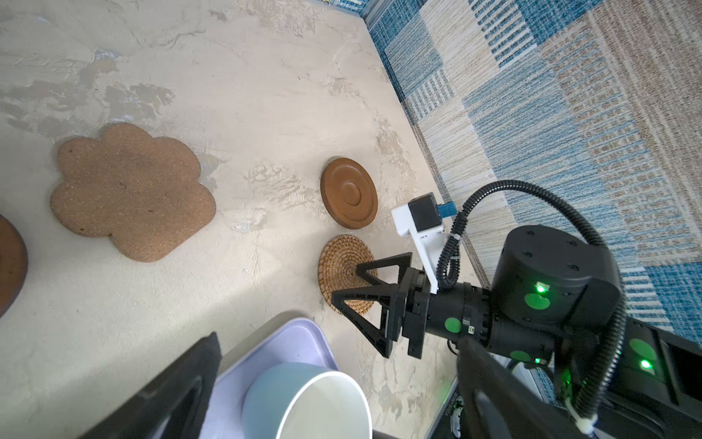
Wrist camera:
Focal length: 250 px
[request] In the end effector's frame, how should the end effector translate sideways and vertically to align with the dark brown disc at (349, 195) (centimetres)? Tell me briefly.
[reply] You'd move 2.4 centimetres to the right and 6.6 centimetres down.
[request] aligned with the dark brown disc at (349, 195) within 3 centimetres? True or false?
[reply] false
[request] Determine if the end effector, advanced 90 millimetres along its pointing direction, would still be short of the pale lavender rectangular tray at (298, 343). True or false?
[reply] true
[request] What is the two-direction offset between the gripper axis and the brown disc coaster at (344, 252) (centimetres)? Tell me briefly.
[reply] You'd move 1.4 centimetres to the right and 12.1 centimetres down.
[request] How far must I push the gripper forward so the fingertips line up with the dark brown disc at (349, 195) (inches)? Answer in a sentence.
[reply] The remaining forward travel before the fingers are even with the dark brown disc at (349, 195) is 11.7 inches.
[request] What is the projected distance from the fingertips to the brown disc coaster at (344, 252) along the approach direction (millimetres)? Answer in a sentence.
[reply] Moving straight along its axis, the tool tip reaches the level of the brown disc coaster at (344, 252) after 233 millimetres.
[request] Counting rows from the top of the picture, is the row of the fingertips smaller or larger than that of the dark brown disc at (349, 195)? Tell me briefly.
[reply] The row number is larger for the fingertips.
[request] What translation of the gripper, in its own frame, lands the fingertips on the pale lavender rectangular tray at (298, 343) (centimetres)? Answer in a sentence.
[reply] You'd move 4.2 centimetres to the left, 16.3 centimetres down and 12.7 centimetres forward.
